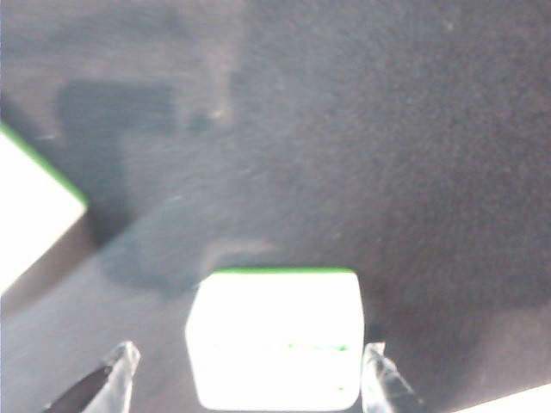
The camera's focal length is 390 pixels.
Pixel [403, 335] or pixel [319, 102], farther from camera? Pixel [403, 335].
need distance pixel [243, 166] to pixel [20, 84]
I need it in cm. 5.8 centimetres.
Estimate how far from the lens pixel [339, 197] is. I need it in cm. 10.5 centimetres.
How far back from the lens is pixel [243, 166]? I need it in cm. 10.3 centimetres.
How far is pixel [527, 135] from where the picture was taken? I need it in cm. 9.5 centimetres.
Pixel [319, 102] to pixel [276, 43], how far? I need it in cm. 1.7 centimetres.
